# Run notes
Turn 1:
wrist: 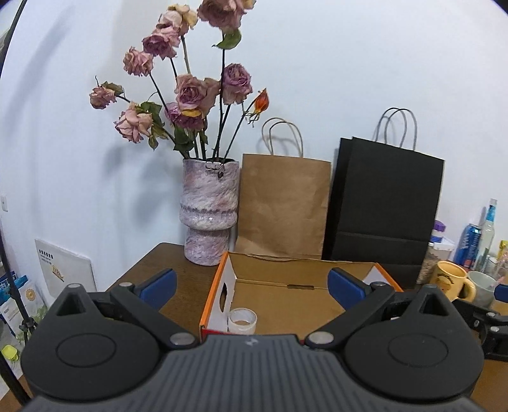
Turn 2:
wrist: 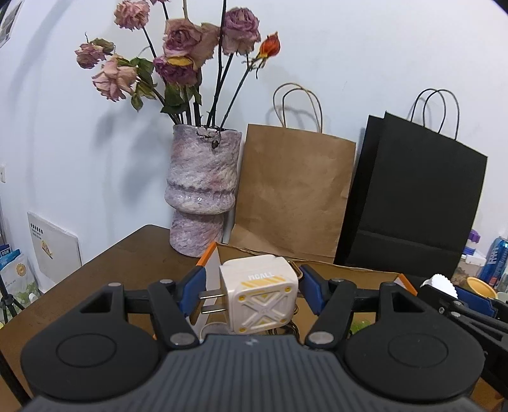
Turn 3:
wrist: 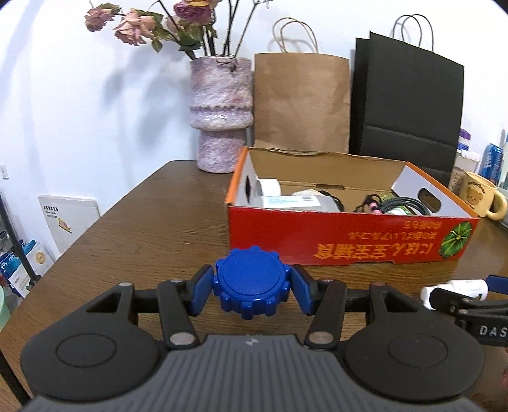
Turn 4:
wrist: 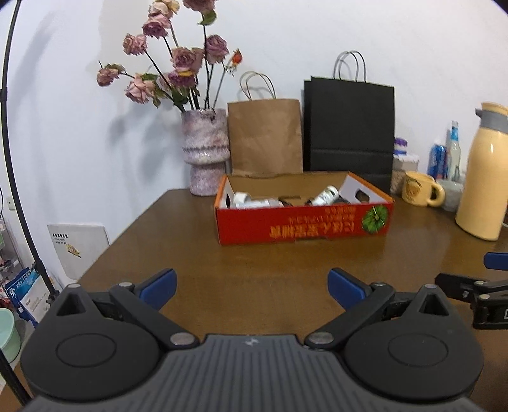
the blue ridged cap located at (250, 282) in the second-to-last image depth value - 140 mm
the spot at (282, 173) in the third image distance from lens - 431 mm
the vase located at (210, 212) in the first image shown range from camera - 491 mm
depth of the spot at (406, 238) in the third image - 221 mm
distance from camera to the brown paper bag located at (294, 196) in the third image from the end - 416 mm
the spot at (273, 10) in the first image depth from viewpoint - 463 mm
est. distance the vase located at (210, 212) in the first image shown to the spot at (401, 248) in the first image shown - 443 mm
